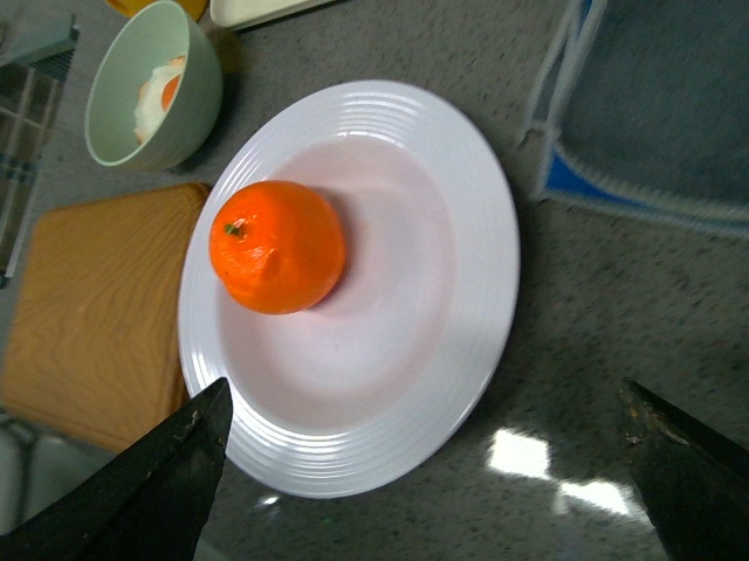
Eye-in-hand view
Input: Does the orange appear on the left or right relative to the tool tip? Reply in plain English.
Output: I'm going with left.
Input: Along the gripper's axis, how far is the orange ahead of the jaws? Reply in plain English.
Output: Close to 13.3 cm.
